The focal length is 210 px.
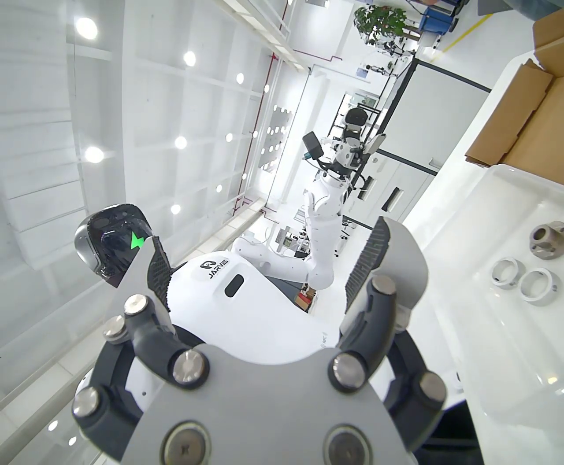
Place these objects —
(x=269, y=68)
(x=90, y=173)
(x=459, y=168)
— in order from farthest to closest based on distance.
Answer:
(x=269, y=68)
(x=90, y=173)
(x=459, y=168)

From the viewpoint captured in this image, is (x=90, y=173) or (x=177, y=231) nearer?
(x=90, y=173)

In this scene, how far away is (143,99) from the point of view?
3.682m

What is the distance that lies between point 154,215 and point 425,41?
691.6 centimetres

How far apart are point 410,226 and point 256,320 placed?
649 millimetres

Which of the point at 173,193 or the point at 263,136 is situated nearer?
the point at 173,193

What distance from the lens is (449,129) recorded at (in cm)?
81.2

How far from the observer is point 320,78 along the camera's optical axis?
19.595 feet

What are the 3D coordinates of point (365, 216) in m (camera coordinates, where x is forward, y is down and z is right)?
(1.073, -0.044, 0.481)

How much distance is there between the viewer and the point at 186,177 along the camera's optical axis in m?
5.415

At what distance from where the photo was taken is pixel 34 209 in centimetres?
319.3

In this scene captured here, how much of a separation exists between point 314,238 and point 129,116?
4376 mm

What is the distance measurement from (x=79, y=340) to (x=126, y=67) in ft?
19.990

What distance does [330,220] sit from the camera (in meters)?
0.612

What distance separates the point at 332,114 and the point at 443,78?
20.250 ft

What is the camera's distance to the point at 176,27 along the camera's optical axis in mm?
3567

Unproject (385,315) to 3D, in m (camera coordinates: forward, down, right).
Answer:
(0.069, 0.030, 0.039)

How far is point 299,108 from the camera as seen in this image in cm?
644.6

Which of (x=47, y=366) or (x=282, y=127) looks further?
(x=282, y=127)

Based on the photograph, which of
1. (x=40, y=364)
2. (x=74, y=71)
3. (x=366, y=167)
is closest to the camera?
(x=366, y=167)

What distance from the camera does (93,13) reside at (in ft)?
8.576

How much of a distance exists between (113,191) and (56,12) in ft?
9.075

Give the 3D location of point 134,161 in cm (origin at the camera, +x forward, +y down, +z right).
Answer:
(409.5, -123.0, -264.8)
